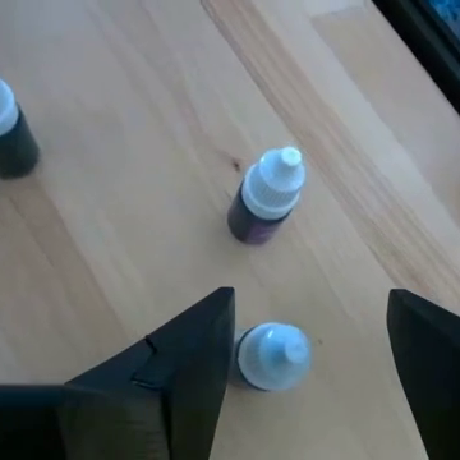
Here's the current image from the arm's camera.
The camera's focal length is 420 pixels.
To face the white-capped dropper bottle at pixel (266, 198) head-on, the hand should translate 0.01 m left and 0.02 m up.
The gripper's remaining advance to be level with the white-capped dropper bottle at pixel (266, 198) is 0.02 m.
